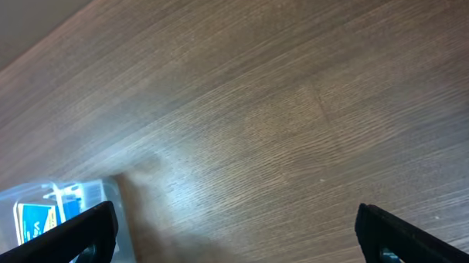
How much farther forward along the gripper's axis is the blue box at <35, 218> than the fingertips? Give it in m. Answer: 0.156 meters from the fingertips.
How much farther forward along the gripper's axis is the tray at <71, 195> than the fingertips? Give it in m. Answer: 0.177 meters from the fingertips.
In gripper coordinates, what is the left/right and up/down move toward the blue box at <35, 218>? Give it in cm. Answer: The gripper should go 25.7 centimeters to the left and 16.4 centimeters down.
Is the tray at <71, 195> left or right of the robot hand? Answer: Pretty sure it's left.
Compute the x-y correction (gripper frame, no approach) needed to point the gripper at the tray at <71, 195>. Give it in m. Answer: In the end effector's frame, pointing the fingers straight at the tray at <71, 195> calls for a shift of 0.220 meters to the left and 0.145 meters down.
